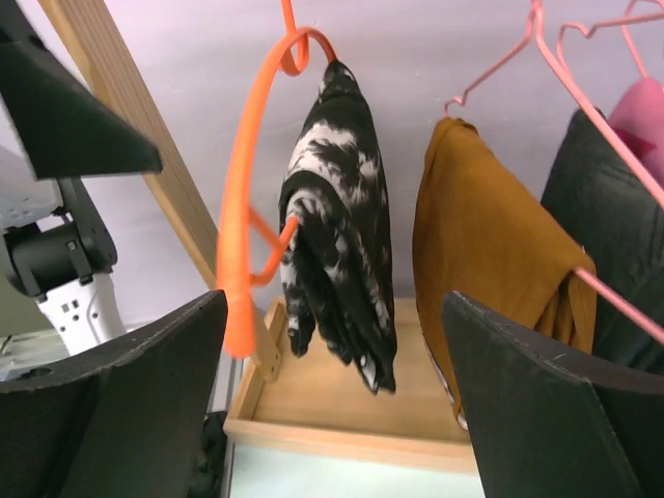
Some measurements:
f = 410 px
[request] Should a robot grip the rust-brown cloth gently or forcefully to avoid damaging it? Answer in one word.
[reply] Gently
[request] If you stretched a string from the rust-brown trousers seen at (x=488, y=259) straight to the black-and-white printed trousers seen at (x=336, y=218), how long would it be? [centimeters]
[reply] 13.4 centimetres.
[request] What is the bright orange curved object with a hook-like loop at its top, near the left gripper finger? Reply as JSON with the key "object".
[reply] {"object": "hanger"}
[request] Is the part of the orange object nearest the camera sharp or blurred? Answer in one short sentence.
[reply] The part nearest the camera looks blurred.
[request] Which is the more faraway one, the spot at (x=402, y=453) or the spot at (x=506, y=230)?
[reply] The spot at (x=402, y=453).
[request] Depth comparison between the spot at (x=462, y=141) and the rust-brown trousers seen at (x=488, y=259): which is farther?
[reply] The spot at (x=462, y=141).
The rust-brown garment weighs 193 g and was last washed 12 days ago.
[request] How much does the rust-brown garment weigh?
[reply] 193 g
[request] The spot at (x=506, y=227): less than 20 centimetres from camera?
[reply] No.
